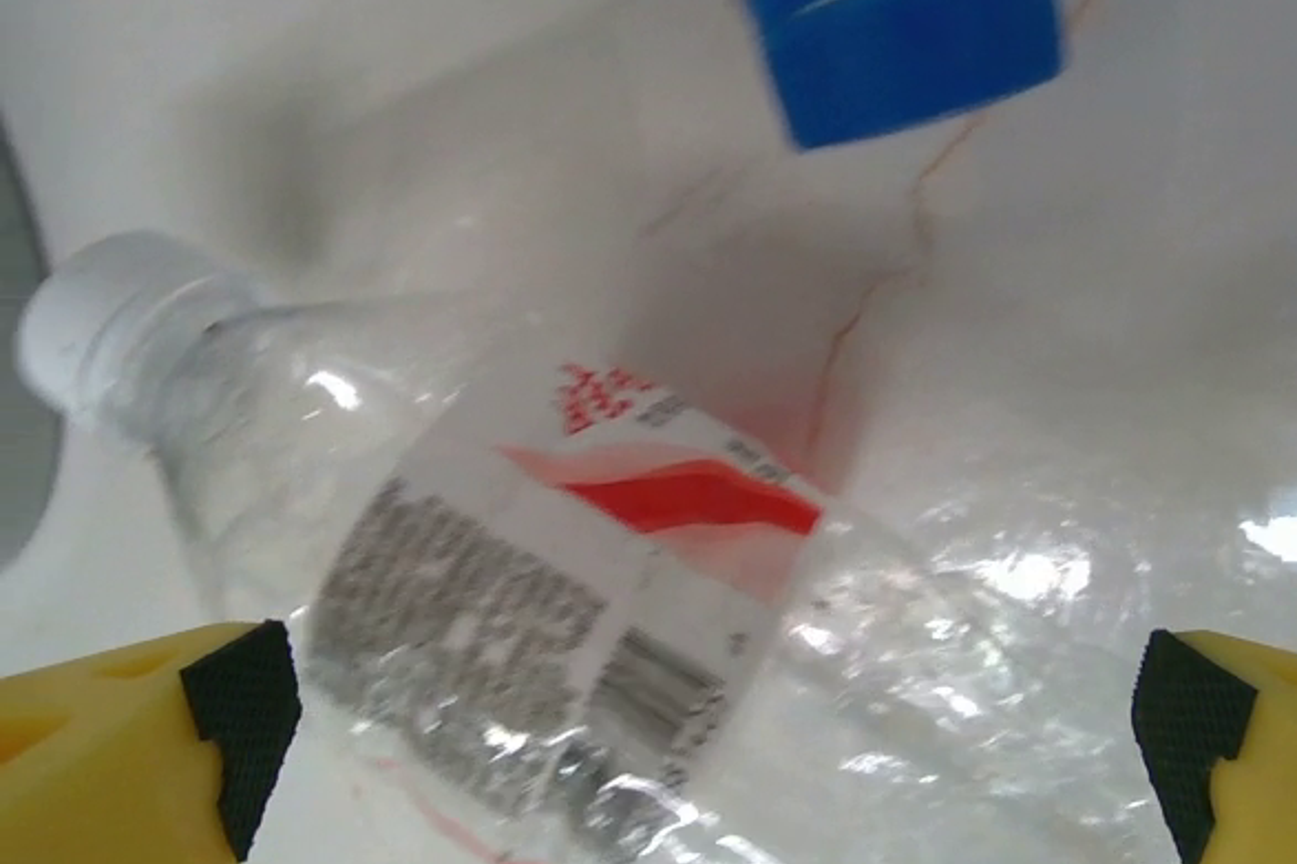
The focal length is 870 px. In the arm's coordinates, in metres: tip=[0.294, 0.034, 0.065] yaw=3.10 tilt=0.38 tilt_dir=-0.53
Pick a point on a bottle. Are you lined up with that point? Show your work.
Bottle: at (577, 613)
Going straight down, the gripper lands at: (715, 668)
Error right in the image ~ -0.013 m
Error up in the image ~ 0.008 m
Image right, in the arm's axes = (cos(yaw), sin(yaw)) = (cos(3.10), sin(3.10)) = (-0.999, 0.042)
Image up, in the arm's axes = (-sin(yaw), cos(yaw)) = (-0.042, -0.999)
Move = error right * image right + error up * image up = -0.013 * (-0.999, 0.042) + 0.008 * (-0.042, -0.999) = (0.013, -0.009) m
New position = tip + move = (0.294, 0.034) + (0.013, -0.009) = (0.307, 0.025) m
Length of the move = sqrt(0.013**2 + (-0.009)**2) = 0.016 m
Lined up (within 0.02 m)? 0.016 < 0.02, so yes
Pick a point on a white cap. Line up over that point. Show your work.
White cap: at (96, 303)
Going straight down, the gripper lands at: (715, 668)
Error right in the image ~ -0.102 m
Error up in the image ~ 0.030 m
Image right, in the arm's axes = (cos(yaw), sin(yaw)) = (cos(3.10), sin(3.10)) = (-0.999, 0.042)
Image up, in the arm's axes = (-sin(yaw), cos(yaw)) = (-0.042, -0.999)
Move = error right * image right + error up * image up = -0.102 * (-0.999, 0.042) + 0.030 * (-0.042, -0.999) = (0.101, -0.034) m
New position = tip + move = (0.294, 0.034) + (0.101, -0.034) = (0.395, 0.000) m
Length of the move = sqrt(0.101**2 + (-0.034)**2) = 0.107 m
Lined up already (within 0.02 m)? 0.107 >= 0.02, so no
